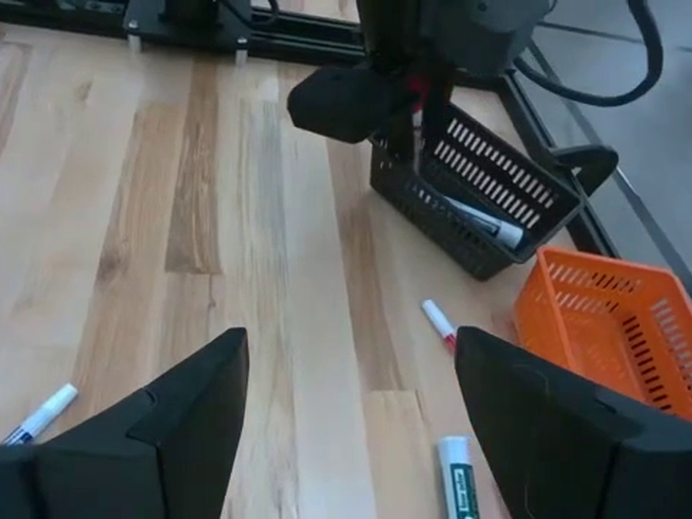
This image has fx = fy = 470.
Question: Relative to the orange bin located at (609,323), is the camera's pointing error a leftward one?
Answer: yes

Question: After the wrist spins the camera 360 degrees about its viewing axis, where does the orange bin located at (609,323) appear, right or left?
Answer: right

